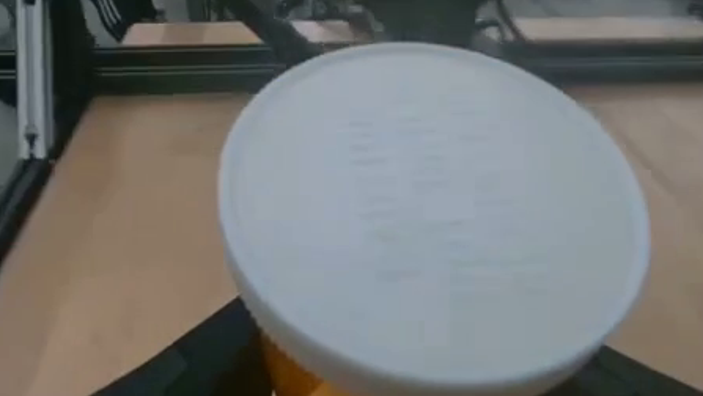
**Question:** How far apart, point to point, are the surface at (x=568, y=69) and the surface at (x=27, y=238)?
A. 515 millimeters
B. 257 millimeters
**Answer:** A

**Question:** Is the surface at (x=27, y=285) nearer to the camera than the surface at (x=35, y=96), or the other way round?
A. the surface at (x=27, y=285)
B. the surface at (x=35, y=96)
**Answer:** A

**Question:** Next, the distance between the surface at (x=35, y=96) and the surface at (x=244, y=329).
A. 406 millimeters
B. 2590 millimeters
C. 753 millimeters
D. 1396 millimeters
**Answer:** A

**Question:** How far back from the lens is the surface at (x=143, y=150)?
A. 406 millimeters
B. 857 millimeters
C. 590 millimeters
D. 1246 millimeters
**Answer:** A

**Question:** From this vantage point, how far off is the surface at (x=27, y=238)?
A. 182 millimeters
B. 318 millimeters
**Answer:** B

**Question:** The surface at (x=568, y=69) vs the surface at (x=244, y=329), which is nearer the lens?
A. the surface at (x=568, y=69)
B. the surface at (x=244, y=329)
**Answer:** B

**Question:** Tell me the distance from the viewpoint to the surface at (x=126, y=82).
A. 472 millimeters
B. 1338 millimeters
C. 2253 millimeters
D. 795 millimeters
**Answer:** A

